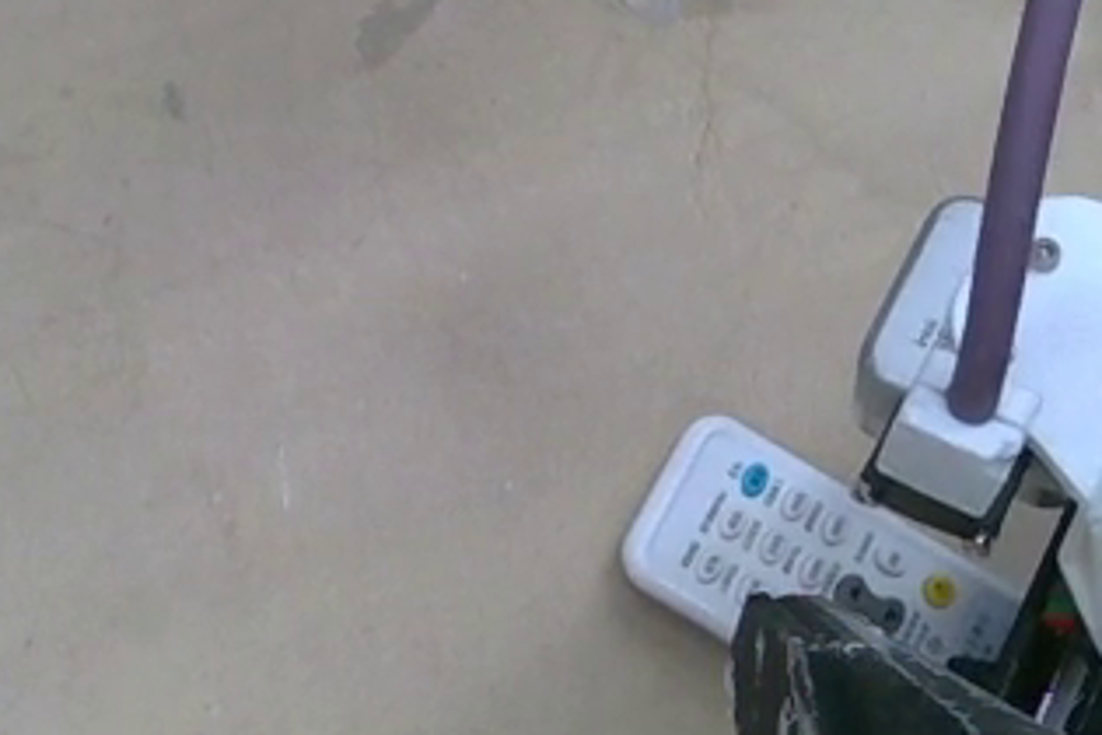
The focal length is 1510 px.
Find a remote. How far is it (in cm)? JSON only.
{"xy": [750, 526], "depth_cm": 36.9}
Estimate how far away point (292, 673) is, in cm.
36.8
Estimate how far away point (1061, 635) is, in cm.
27.3
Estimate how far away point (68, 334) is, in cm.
38.5
